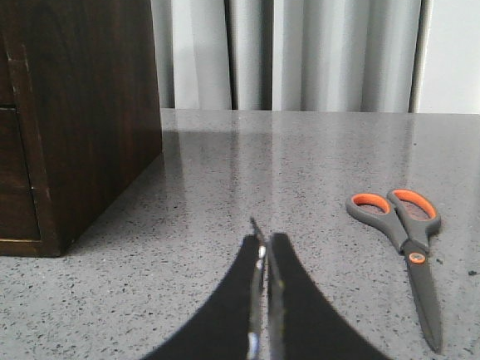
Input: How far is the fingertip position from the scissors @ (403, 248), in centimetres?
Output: 22.0
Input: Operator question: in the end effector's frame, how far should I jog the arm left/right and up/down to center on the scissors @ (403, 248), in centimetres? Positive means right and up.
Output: (10.3, -10.5)
